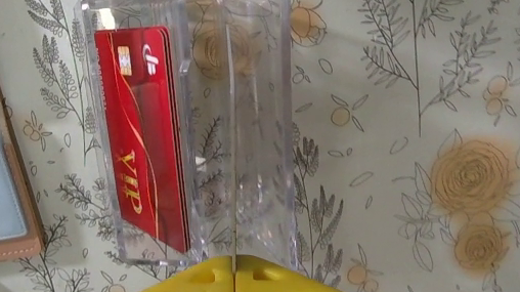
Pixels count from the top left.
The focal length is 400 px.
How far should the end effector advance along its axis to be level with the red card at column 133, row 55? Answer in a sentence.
The forward offset of the red card at column 133, row 55 from the gripper's fingertips along the gripper's pointing direction is 7.3 cm.
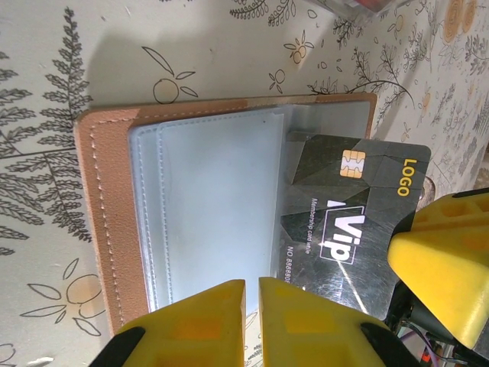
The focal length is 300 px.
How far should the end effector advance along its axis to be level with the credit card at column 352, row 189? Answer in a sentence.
The forward offset of the credit card at column 352, row 189 from the gripper's fingertips along the gripper's pointing direction is 3.6 cm.
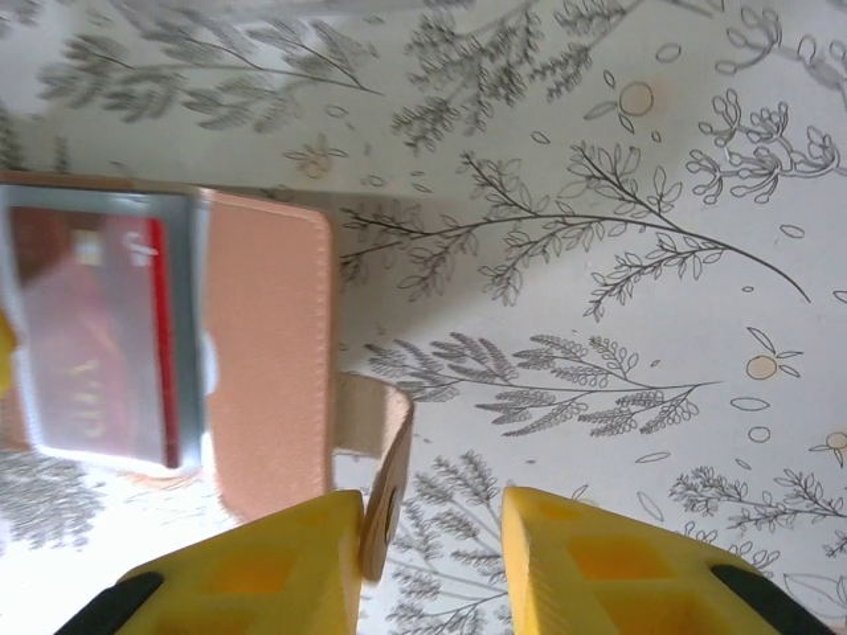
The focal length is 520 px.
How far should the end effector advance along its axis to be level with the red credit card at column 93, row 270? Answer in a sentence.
The forward offset of the red credit card at column 93, row 270 from the gripper's fingertips along the gripper's pointing direction is 8.4 cm.
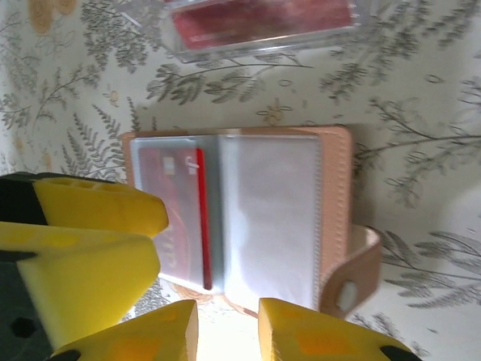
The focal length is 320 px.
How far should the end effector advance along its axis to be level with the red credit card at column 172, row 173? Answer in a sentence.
The forward offset of the red credit card at column 172, row 173 from the gripper's fingertips along the gripper's pointing direction is 10.7 cm.
